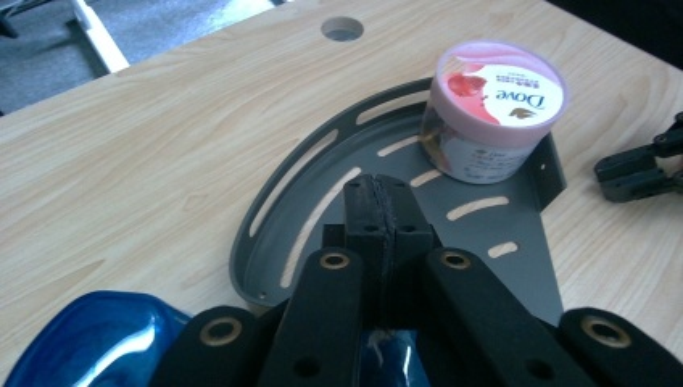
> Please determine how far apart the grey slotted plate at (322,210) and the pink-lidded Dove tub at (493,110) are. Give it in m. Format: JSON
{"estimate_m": 0.142}
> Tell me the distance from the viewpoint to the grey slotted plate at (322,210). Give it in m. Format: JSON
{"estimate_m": 0.273}
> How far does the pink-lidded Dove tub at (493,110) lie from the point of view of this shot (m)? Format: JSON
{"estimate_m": 0.240}
